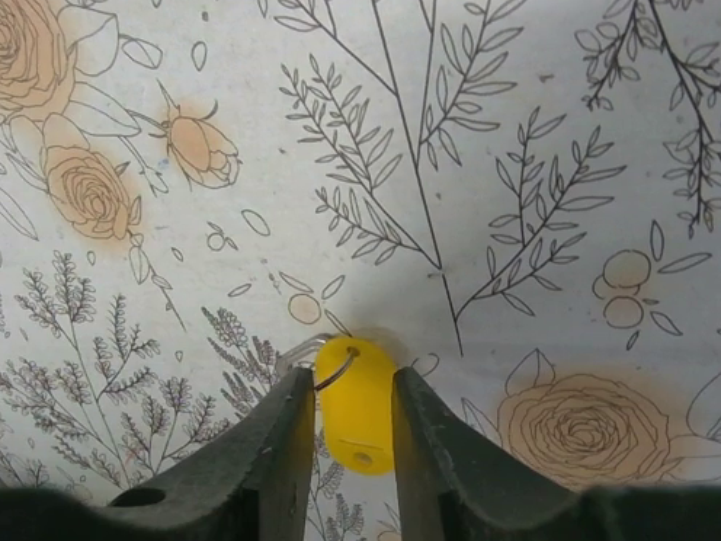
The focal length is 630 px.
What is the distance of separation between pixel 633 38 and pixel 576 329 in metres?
0.06

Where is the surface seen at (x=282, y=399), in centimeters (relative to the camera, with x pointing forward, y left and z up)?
(11.7, 1.5, -2.4)

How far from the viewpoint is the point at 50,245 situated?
0.18 metres

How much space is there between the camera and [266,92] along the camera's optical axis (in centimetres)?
13.7

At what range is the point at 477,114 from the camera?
0.12 meters

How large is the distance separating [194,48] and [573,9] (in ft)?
0.25

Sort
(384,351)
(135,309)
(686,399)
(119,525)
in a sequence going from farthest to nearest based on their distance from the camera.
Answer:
(135,309) → (384,351) → (686,399) → (119,525)

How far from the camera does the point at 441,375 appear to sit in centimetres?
15.9

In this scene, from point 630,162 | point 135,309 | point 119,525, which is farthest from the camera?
point 135,309

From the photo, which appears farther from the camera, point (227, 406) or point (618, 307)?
point (227, 406)

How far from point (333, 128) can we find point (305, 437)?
0.07 m

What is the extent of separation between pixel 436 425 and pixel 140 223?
0.10 m

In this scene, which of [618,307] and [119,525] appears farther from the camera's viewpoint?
[618,307]

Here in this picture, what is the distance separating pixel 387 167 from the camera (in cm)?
13.6

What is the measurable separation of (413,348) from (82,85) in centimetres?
10.2

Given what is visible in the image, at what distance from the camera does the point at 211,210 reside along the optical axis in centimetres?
15.6

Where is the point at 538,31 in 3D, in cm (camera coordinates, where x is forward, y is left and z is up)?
(11.5, -3.2, 4.3)

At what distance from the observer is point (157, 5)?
0.442ft

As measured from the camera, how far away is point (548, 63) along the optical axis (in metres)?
0.12

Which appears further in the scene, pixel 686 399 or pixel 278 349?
pixel 278 349

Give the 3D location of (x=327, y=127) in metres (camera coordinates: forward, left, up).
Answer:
(0.136, 0.007, 0.031)

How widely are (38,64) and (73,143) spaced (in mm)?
19

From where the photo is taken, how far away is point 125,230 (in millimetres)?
168
